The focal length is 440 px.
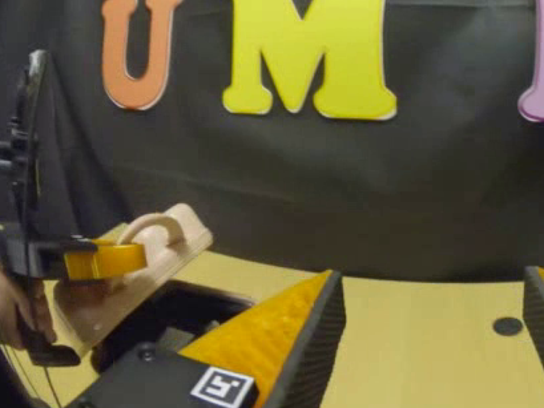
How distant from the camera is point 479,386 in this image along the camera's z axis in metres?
0.53

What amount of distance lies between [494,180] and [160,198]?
2.641ft

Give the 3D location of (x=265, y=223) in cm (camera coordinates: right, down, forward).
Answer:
(-1.6, 5.0, 92.3)

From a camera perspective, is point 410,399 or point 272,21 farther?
point 272,21

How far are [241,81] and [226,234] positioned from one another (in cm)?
39.7

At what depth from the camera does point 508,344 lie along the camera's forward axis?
0.60 metres

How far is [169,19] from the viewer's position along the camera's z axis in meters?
0.89

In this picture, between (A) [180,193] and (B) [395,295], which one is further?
(A) [180,193]

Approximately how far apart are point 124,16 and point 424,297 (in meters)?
1.04

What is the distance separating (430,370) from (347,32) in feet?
2.23

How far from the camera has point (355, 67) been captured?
27.86 inches

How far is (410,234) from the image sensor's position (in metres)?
0.81

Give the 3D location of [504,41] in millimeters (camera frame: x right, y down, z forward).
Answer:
(389, -310, 572)

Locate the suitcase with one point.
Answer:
[166,312]

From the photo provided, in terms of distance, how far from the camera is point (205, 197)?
0.98m

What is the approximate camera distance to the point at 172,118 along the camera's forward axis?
0.97 metres

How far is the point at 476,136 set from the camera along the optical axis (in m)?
0.66

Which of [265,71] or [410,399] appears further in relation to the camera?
[265,71]
